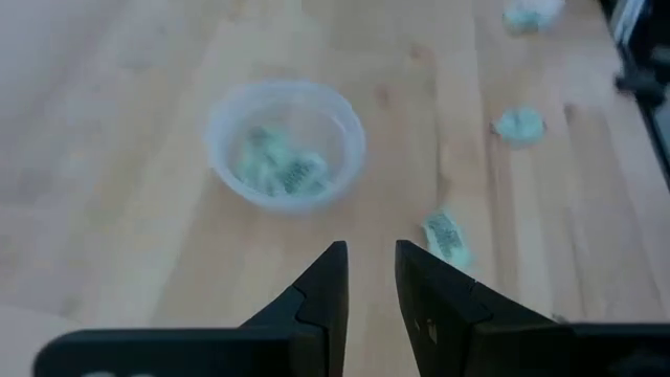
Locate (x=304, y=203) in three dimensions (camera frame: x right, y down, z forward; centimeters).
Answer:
(-2.2, 0.8, 21.8)

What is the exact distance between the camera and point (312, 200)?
0.219 metres

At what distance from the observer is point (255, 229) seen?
256 millimetres

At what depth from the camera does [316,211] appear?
10.66 inches

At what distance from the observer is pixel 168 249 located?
0.790 ft

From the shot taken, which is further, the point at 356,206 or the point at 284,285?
the point at 356,206

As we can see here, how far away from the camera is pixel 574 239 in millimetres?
290

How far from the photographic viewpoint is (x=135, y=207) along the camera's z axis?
0.252 m

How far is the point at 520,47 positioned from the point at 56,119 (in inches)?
19.43

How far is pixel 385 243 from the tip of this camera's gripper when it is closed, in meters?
0.159

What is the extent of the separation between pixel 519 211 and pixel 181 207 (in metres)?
0.282

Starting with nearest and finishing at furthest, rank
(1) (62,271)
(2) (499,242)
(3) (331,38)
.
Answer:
(1) (62,271) → (2) (499,242) → (3) (331,38)

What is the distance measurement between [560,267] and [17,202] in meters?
0.419

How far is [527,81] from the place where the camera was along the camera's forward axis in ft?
1.256

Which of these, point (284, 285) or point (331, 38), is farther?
point (331, 38)

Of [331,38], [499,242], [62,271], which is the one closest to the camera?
[62,271]

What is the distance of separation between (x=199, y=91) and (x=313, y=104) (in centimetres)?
11.9

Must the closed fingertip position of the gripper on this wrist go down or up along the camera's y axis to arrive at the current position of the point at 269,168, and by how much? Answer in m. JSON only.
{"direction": "up", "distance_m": 0.038}

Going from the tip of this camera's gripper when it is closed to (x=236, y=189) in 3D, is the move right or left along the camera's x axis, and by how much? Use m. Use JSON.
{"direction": "left", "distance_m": 0.076}

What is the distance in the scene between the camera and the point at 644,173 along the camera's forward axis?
33.8 cm

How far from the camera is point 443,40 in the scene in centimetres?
39.9

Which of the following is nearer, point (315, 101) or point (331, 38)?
point (315, 101)

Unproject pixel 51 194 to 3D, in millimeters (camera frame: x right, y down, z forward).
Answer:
(-212, 2, 249)

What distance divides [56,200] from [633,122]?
560mm

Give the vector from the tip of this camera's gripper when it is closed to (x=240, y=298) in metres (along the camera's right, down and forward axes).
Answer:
(-0.077, 0.054, 0.121)

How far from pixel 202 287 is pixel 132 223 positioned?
0.073 metres

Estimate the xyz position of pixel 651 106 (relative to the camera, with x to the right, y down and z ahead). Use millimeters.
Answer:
(365, -99, 390)
